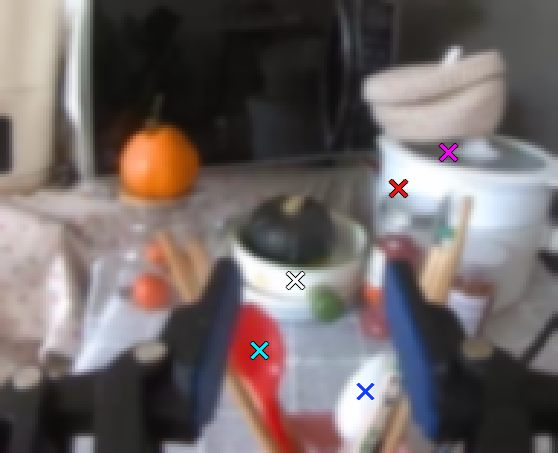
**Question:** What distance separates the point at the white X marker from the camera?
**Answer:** 41.3 cm

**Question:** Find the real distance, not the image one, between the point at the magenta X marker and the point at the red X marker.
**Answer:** 7.6 cm

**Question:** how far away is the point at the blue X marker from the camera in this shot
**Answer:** 20.4 cm

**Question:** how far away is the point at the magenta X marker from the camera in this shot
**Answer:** 44.4 cm

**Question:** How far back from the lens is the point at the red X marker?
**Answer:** 44.1 cm

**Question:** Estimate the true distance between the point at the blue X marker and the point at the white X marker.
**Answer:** 21.3 cm

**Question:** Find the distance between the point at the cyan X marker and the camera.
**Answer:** 19.1 cm

